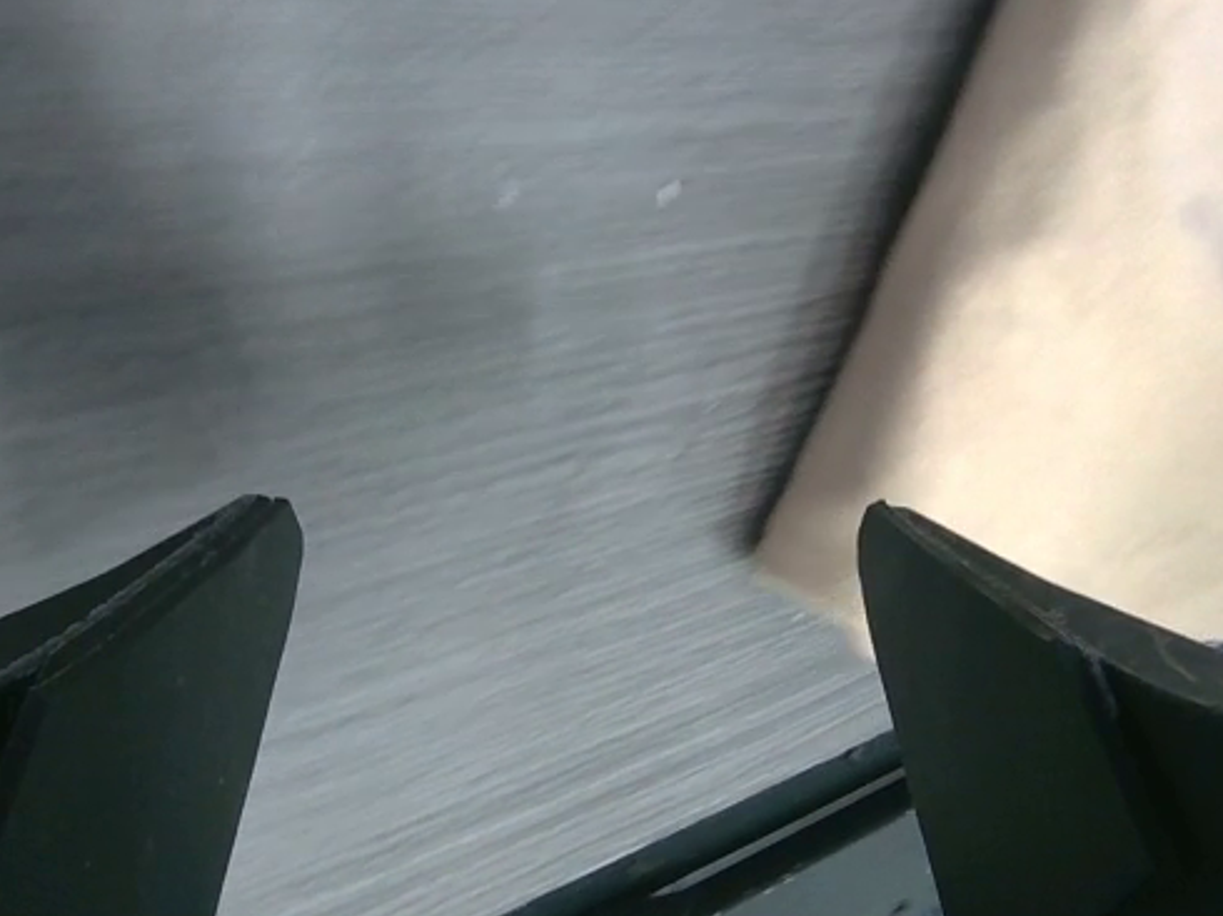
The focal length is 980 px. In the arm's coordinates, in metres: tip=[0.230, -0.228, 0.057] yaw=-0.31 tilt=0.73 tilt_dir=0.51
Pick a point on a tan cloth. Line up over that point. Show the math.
Tan cloth: at (1121, 370)
Spot straight below the gripper: (460, 428)
Error right in the picture ~ 0.152 m
Error up in the picture ~ -0.005 m (measured parallel to the ground, though from here the point appears above the landing spot)
Picture right, in the arm's axes = (cos(yaw), sin(yaw)) = (cos(-0.31), sin(-0.31)) = (0.952, -0.305)
Picture up, in the arm's axes = (-sin(yaw), cos(yaw)) = (0.305, 0.952)
Move = error right * picture right + error up * picture up = 0.152 * (0.952, -0.305) + (-0.005) * (0.305, 0.952) = (0.143, -0.051) m
Goal = tip + move = (0.230, -0.228) + (0.143, -0.051) = (0.373, -0.279) m
Distance to move = sqrt(0.143**2 + (-0.051)**2) = 0.152 m
Lined up before the move (within 0.02 m)? 0.152 >= 0.02, so no
